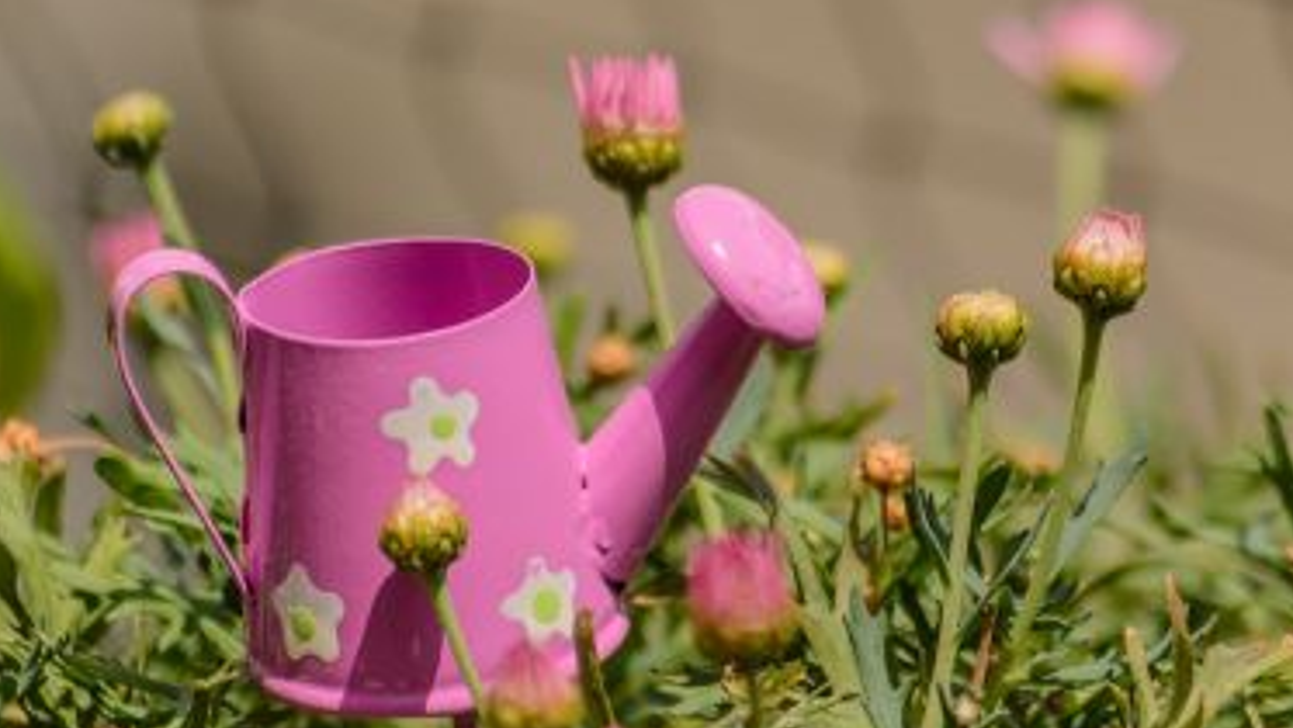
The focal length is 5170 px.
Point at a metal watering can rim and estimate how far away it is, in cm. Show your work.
Location: (369, 247)
Edges: (237, 306), (535, 275)
Apparent size = √((535 − 237)² + (306 − 275)²) = 300 px
True size ≈ 4.1 cm
Distance = focal length × true size ÷ apparent size = 5170 × 4.1 ÷ 300 = 70.7 cm
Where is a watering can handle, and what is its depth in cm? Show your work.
Location: (133, 390)
Edges: (147, 254), (240, 594)
Apparent size = √((240 − 147)² + (594 − 254)²) = 352 px
True size ≈ 4.7 cm
Distance = focal length × true size ÷ apparent size = 5170 × 4.7 ÷ 352 = 69.0 cm
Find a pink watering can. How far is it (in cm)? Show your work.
Location: (466, 431)
Edges: (216, 549), (812, 286)
Apparent size = √((812 − 216)² + (549 − 286)²) = 651 px
True size ≈ 8.7 cm
Distance = focal length × true size ÷ apparent size = 5170 × 8.7 ÷ 651 = 69.1 cm
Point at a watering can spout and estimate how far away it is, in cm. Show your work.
Location: (698, 369)
Edges: (601, 570), (774, 216)
Apparent size = √((774 − 601)² + (570 − 216)²) = 394 px
True size ≈ 5.3 cm
Distance = focal length × true size ÷ apparent size = 5170 × 5.3 ÷ 394 = 69.5 cm
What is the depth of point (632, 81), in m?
0.729
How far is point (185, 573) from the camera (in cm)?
78.1
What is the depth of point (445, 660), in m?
0.690
